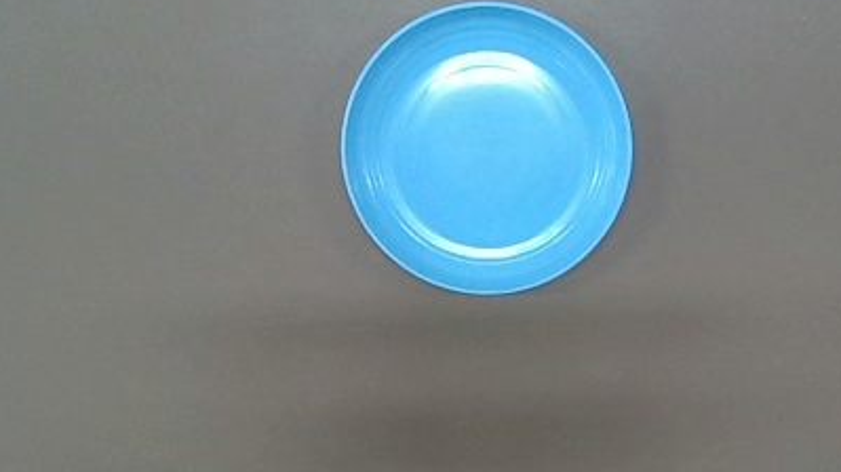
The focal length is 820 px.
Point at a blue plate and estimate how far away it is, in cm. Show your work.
Location: (487, 123)
Edges: (486, 3), (486, 293)
Size in the image = 293 - 3 = 290 px
True size ≈ 19.7 cm
Depth = focal length * true size / size in the image = 820 * 19.7 / 290 = 55.7 cm
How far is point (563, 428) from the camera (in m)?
0.624
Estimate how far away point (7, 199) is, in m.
0.581
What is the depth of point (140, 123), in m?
0.572
